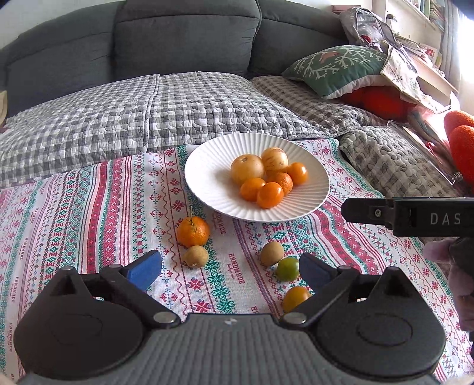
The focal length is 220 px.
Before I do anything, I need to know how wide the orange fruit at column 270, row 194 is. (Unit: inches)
Approximately 1.5 in
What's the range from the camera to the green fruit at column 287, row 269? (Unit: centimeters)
Approximately 22.5 cm
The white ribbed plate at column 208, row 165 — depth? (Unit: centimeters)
Approximately 34.1 cm
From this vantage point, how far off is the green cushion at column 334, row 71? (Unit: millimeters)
Approximately 479 mm
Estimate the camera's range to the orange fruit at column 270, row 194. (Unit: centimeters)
Approximately 27.5 cm
